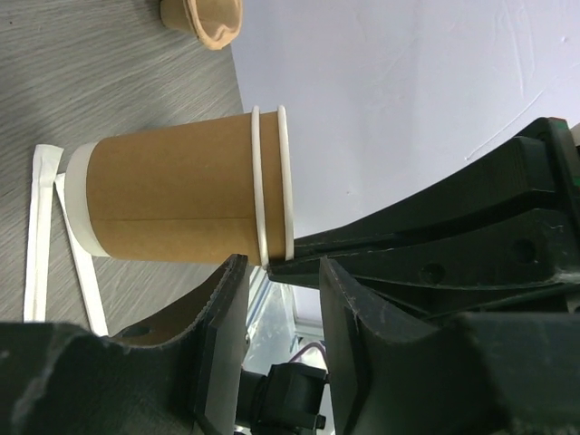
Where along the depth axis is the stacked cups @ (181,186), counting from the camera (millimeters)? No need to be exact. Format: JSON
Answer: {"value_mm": 159}
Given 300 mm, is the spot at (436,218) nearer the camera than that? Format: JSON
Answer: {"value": true}
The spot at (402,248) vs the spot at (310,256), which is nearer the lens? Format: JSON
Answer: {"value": "spot at (402,248)"}
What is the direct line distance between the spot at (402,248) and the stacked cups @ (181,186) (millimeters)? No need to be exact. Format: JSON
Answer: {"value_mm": 99}
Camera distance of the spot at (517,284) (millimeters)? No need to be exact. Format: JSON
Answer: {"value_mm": 111}
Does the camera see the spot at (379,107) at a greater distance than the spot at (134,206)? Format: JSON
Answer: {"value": true}
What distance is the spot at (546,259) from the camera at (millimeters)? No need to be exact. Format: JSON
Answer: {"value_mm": 105}
